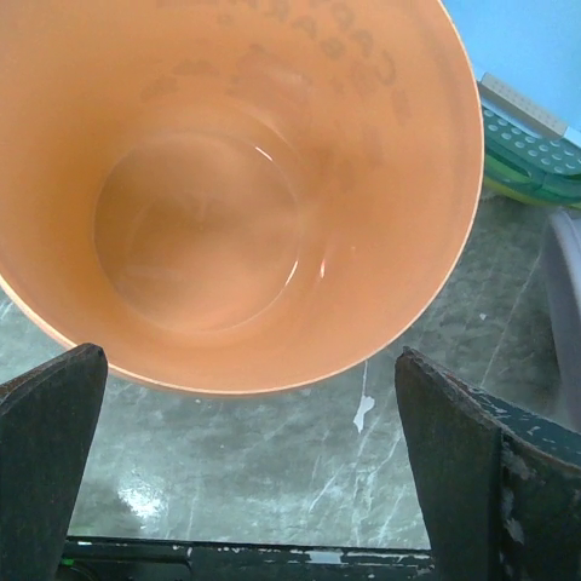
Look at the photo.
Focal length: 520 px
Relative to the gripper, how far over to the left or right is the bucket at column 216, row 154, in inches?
1.8 to the left
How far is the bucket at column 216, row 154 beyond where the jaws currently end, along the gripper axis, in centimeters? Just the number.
31.4
